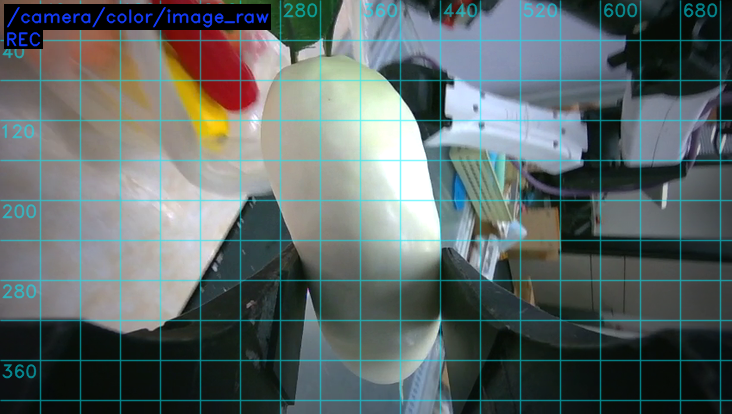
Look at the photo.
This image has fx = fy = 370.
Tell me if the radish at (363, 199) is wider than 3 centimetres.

Yep

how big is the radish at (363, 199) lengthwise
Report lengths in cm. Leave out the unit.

11.7

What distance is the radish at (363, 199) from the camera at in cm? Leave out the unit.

11.2

